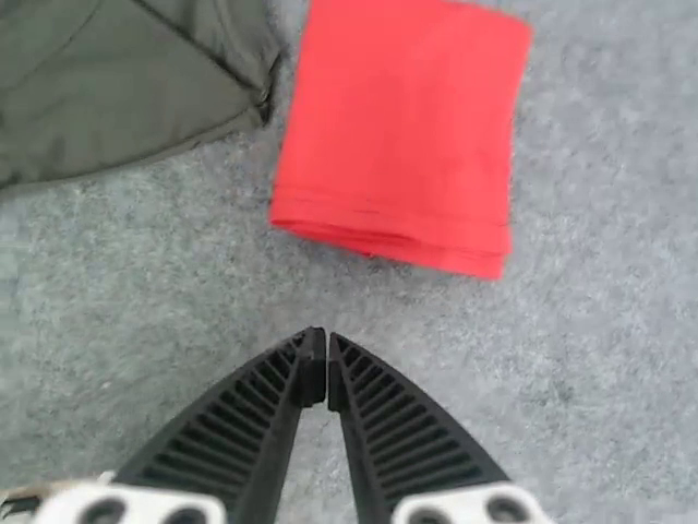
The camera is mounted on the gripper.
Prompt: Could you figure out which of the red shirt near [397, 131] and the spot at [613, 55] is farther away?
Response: the spot at [613, 55]

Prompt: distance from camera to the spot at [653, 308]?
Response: about 0.372 m

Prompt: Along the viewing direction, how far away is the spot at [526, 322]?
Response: about 0.331 m

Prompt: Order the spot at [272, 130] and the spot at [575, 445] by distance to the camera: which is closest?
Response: the spot at [272, 130]

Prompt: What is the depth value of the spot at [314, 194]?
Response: about 0.250 m

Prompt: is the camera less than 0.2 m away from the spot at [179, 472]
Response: yes

